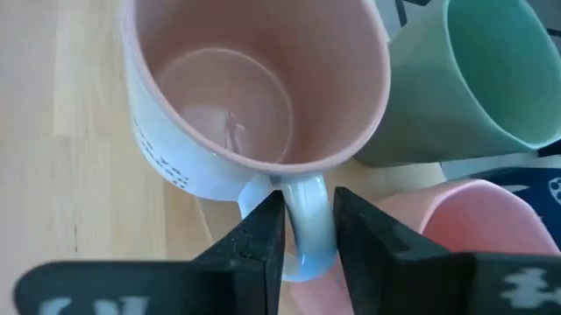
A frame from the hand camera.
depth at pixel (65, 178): 25.4 cm
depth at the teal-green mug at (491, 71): 16.5 cm
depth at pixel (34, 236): 23.8 cm
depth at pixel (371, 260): 7.5 cm
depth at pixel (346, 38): 12.0 cm
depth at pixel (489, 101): 16.3 cm
